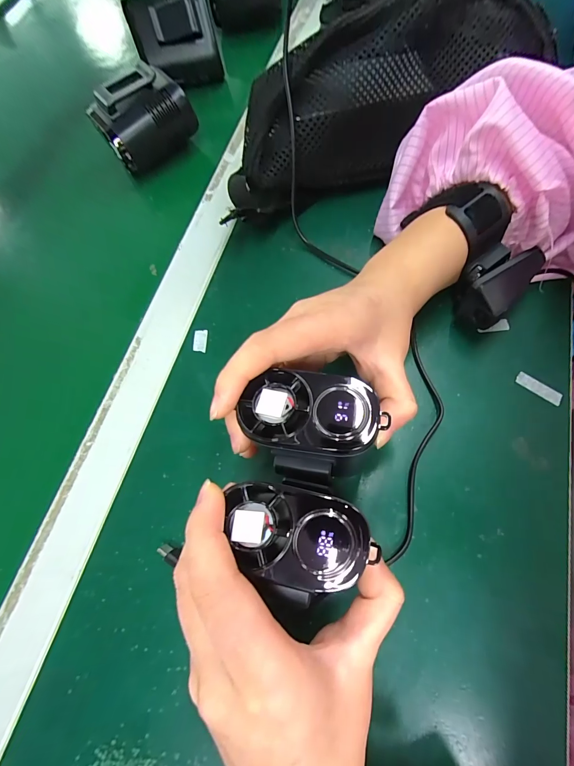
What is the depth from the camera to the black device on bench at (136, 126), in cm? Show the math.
Edge pixels: (114, 77), (171, 157)
True span parallel to the image plane ≈ 9.2 cm
Span in pixels = sqrt((171 - 114)^2 + (157 - 77)^2) = 98 px
Focal length ≈ 310 px
Depth = focal length * true span / span in pixels = 310 * 9.2 / 98 = 29.1 cm
